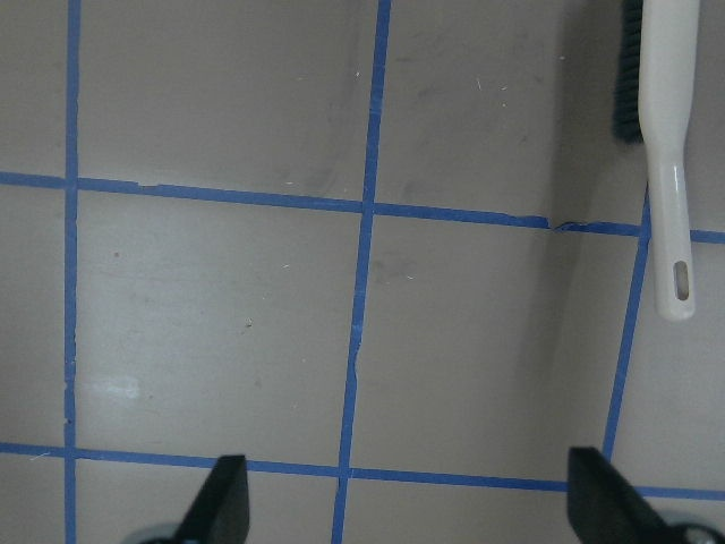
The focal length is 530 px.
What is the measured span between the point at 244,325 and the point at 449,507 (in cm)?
25.1

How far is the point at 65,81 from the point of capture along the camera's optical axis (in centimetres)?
41.5

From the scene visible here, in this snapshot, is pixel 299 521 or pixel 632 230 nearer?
pixel 632 230

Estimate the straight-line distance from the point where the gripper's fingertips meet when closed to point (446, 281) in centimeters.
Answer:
29.9

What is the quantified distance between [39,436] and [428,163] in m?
0.416

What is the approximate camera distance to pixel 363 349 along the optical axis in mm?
458

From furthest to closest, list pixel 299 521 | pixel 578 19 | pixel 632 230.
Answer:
pixel 299 521 → pixel 632 230 → pixel 578 19

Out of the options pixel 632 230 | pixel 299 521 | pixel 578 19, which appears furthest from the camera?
pixel 299 521

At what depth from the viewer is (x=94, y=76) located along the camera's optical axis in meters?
0.415

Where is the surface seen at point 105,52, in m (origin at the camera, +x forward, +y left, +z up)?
(0.412, 0.203, 0.174)

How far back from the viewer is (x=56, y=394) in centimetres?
45.9

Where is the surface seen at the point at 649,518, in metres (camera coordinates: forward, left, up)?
(0.110, -0.060, -0.051)

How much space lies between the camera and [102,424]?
46.4 centimetres

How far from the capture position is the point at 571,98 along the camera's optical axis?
0.426 meters

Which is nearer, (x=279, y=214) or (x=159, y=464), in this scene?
(x=279, y=214)

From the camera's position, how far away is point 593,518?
12.8 centimetres

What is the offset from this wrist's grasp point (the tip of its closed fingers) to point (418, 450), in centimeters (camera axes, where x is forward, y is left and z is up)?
(31.4, -3.7, -10.1)

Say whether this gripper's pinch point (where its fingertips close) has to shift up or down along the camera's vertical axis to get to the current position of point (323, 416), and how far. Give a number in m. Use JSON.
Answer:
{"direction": "down", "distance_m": 0.069}

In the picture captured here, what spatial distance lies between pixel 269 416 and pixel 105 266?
0.619 ft

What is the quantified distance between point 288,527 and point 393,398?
0.158m

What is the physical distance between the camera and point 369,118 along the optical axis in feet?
1.396

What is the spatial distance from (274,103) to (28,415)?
34.6 centimetres

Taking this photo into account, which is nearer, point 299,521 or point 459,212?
point 459,212

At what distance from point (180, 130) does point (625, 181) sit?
369 mm

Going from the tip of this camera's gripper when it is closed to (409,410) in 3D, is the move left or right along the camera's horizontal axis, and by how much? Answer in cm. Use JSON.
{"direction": "right", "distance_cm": 2.8}

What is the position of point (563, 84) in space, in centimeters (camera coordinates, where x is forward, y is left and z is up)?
(42.4, -16.1, 15.3)

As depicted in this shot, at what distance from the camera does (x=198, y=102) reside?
0.420 metres
